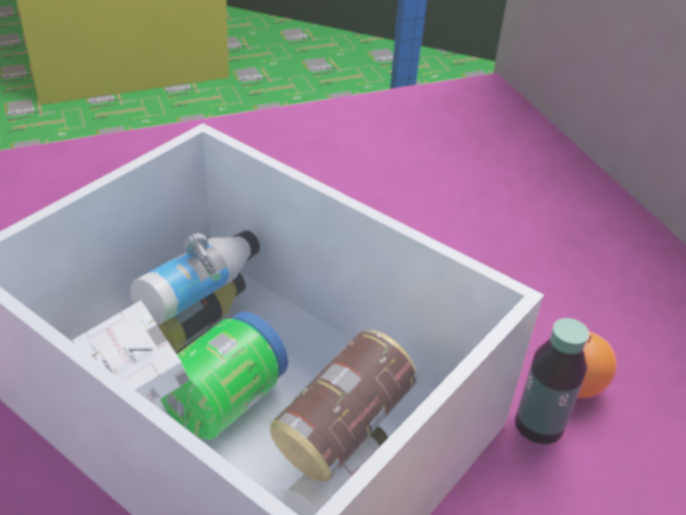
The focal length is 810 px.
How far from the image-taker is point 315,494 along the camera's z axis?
0.662 meters

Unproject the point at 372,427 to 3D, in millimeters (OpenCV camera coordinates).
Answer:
(24, 140, 666)

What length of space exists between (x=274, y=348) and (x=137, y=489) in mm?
182

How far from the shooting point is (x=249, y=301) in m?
0.895

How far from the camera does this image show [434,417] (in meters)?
0.585

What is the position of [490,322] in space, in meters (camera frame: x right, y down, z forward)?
(0.129, 0.057, 0.718)

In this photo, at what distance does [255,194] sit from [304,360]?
17.9 cm

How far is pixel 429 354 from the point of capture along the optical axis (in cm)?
79.2

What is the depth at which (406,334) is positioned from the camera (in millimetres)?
799

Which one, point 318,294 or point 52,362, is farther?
point 318,294

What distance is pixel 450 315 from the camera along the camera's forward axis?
74.6 centimetres

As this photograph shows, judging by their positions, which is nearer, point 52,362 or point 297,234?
point 52,362

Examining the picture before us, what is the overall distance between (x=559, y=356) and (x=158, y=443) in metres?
0.351

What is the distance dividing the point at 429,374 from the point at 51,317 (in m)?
0.376

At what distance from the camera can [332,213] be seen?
30.68 inches

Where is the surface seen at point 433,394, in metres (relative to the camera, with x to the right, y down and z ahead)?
(0.066, 0.099, 0.590)

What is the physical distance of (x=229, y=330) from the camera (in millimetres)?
749

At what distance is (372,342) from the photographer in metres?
0.684

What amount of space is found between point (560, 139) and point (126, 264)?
2.199 feet

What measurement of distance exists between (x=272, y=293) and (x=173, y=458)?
14.14 inches
